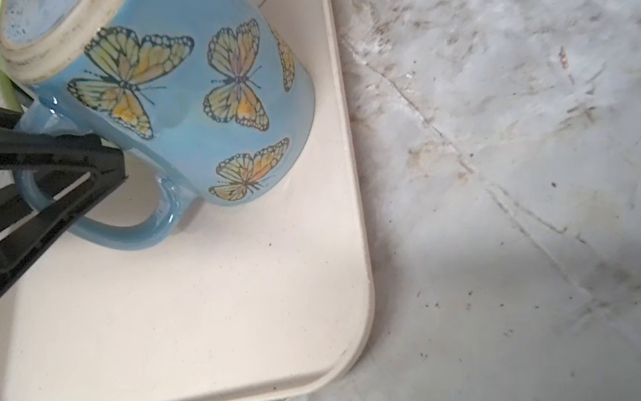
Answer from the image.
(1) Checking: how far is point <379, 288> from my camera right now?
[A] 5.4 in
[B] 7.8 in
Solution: B
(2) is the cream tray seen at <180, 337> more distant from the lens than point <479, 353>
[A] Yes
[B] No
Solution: A
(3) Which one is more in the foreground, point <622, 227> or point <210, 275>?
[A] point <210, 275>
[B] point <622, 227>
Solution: B
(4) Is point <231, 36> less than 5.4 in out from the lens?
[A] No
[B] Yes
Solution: A
